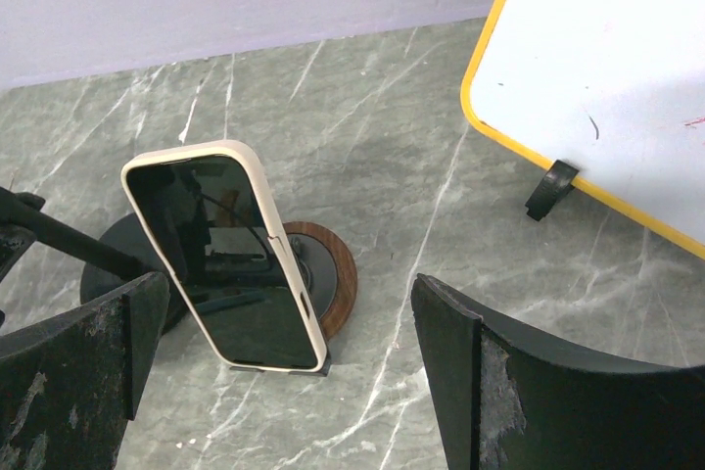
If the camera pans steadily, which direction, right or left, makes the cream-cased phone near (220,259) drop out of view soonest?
right
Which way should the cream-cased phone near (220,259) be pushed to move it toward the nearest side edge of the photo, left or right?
left
